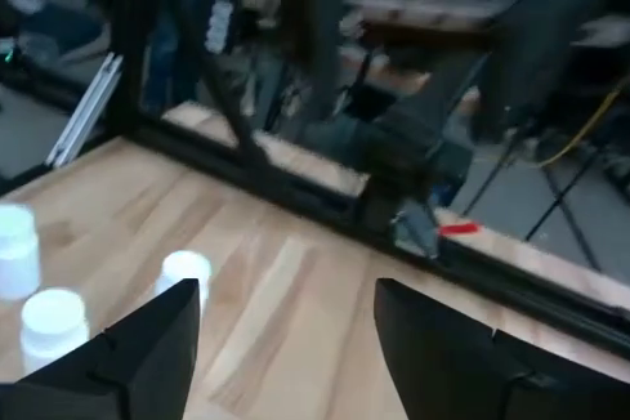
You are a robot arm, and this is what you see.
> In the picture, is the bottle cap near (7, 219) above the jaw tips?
yes
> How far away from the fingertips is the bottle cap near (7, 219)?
28.1 centimeters
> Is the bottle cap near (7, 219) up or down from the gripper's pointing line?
down
